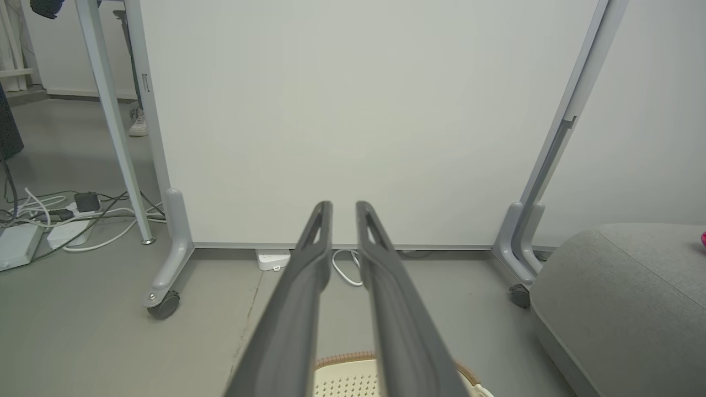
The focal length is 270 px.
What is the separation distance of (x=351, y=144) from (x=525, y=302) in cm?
65.9

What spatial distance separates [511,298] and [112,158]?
187.1cm

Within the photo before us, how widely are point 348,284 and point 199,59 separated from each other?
662 mm

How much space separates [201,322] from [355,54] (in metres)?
0.708

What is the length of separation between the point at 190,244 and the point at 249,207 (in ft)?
0.671

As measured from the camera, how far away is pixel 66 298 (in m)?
0.631

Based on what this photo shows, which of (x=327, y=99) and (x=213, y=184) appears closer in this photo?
(x=327, y=99)

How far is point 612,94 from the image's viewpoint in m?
0.675

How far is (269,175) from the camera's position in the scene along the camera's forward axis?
68.5 cm

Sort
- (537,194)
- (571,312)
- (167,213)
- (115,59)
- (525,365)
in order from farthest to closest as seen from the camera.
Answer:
1. (115,59)
2. (537,194)
3. (167,213)
4. (525,365)
5. (571,312)

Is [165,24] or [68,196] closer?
[165,24]

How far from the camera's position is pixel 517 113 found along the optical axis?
0.677 m

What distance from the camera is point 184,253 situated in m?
0.714

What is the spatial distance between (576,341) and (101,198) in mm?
1469

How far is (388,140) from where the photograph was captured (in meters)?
0.674

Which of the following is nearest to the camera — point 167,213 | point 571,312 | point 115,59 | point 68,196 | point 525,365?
point 571,312

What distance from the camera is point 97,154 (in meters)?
1.382

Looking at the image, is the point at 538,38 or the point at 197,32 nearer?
the point at 197,32

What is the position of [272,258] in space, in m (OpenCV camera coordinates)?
(-0.236, 0.205, 0.796)

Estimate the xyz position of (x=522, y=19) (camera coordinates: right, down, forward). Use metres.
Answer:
(0.374, -0.376, 0.577)

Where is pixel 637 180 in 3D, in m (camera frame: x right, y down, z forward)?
(0.903, -0.027, 0.813)

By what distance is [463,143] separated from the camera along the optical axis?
0.699 m

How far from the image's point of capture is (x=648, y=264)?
1.362 feet
